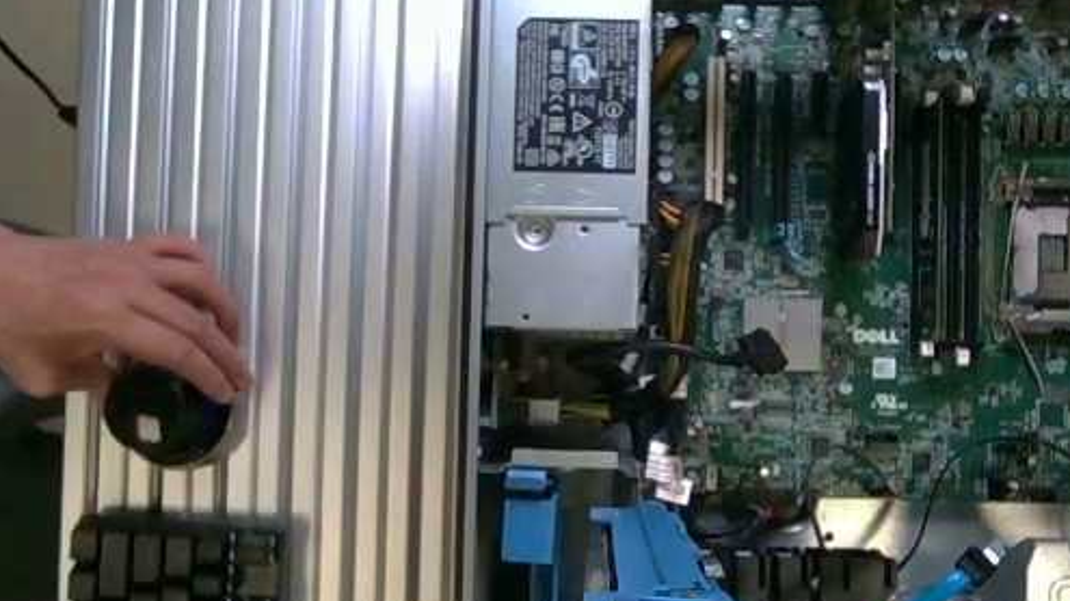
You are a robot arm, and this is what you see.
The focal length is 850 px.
**Question:** Would turning the camera left swing it away from or toward the black knob at (169, 418)? Return JSON.
**Answer:** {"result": "toward"}

**Question:** In photo terms, if a rope tied to the black knob at (169, 418) is pulled rightwards, does the black knob at (169, 418) move toward the centre or away from the centre? Return JSON.
**Answer:** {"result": "toward the centre"}

